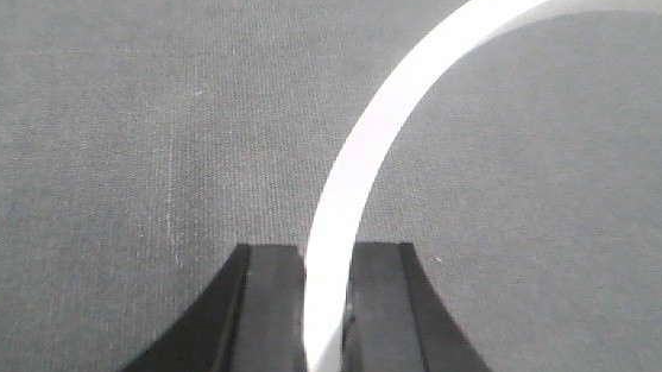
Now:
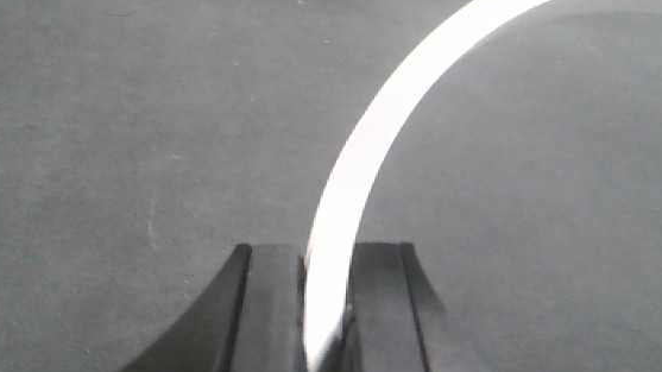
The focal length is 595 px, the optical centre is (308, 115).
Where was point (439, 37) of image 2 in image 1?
moved
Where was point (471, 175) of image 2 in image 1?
[620, 81]
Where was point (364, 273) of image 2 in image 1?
on the gripper
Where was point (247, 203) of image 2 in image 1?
[303, 167]
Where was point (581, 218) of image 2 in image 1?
out of view
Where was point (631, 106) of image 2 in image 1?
out of view
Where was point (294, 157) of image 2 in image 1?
[363, 77]
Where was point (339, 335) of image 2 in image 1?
moved
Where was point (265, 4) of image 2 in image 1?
out of view
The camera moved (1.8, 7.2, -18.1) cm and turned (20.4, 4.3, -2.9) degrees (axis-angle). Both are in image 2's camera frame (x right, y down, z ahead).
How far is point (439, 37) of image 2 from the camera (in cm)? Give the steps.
Same point in image 1: it moved, so can't triangulate
Estimated depth ~ 12.1 cm
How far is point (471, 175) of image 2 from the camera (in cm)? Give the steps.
Same point in image 1: (620, 81)
Lens distortion: small
Corrected for the turn = (620, 81) rotated by (-20.4, -4.3, 2.9) degrees = (574, 311)
Disparity in y = 311 - 175 = 136 px
Pixels from centre = 311 - 115 = 196 px
Depth = (focal length * move down - pixels from centre * move ahead) / disparity = (595 * 7.2 - 196 * (-18.1)) / 136 = (4284 - (-3547.6)) / 136 = 7831.6 / 136 = 57.6 cm
